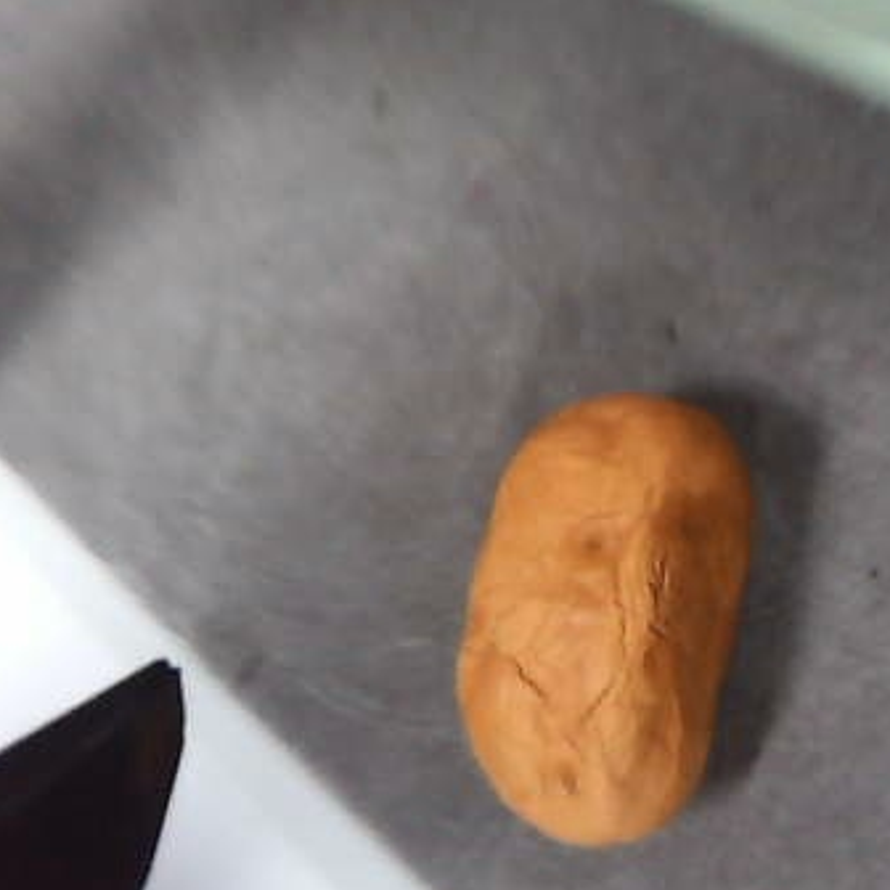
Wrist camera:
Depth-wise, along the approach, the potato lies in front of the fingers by 0.097 m.
